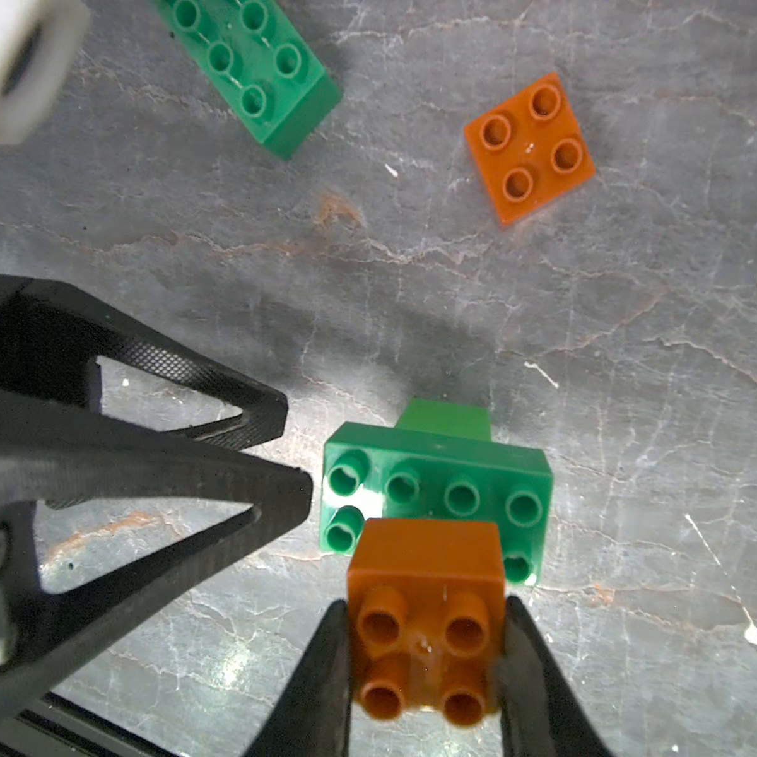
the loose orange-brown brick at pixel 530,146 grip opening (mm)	33
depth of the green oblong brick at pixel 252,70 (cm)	14
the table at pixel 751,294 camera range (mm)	150
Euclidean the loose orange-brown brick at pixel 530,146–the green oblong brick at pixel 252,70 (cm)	9
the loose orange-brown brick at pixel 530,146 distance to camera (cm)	13
